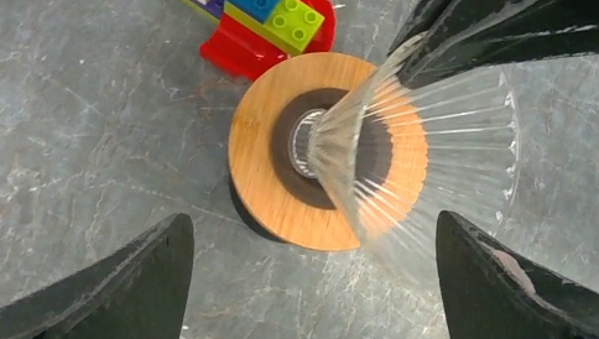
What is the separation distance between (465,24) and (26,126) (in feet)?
1.08

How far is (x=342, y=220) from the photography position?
259 millimetres

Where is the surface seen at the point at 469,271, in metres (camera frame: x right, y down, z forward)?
(0.037, 0.022, 0.115)

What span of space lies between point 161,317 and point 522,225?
0.38 metres

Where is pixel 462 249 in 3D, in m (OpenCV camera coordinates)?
(0.037, 0.018, 0.121)

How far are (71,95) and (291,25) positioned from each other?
166 millimetres

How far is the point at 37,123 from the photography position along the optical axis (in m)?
0.38

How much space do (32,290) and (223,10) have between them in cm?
23.2

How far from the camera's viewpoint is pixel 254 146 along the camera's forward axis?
0.26 m

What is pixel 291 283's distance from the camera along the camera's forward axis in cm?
39.4

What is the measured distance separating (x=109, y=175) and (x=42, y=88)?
7.9cm

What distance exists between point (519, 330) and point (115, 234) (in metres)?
0.34

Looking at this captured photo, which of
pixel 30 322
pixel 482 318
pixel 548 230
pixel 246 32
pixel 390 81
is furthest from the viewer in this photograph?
pixel 548 230

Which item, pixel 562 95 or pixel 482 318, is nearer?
pixel 482 318

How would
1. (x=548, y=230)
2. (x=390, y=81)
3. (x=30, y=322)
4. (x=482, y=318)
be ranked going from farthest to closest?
(x=548, y=230)
(x=390, y=81)
(x=482, y=318)
(x=30, y=322)

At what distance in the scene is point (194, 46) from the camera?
1.344 feet

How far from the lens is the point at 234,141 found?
25.7cm

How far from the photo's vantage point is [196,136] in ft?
1.31

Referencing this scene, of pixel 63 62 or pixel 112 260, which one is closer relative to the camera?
pixel 112 260

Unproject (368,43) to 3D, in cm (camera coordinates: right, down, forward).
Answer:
(5.6, -10.2, 43.3)

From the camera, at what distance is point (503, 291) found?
0.307ft

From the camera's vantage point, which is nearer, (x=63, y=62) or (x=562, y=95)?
(x=63, y=62)

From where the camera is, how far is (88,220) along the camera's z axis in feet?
1.24
